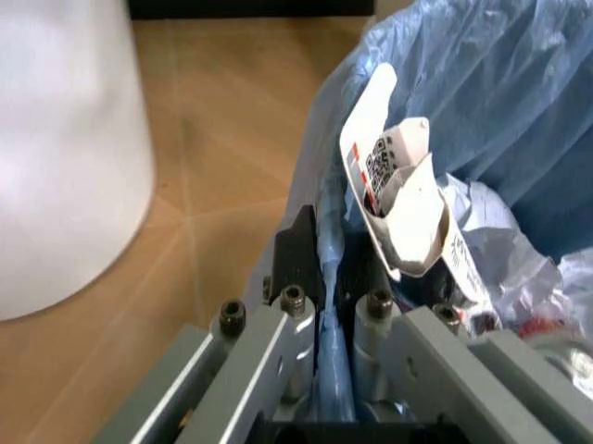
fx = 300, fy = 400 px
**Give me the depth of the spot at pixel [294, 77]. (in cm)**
around 69.2 centimetres

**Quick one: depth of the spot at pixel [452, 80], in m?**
around 0.185 metres

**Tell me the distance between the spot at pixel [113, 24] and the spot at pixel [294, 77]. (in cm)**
around 43.9 centimetres

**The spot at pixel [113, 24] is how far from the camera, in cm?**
around 30.7 centimetres

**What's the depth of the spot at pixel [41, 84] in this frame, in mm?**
around 246 millimetres

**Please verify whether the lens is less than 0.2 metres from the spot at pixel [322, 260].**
yes

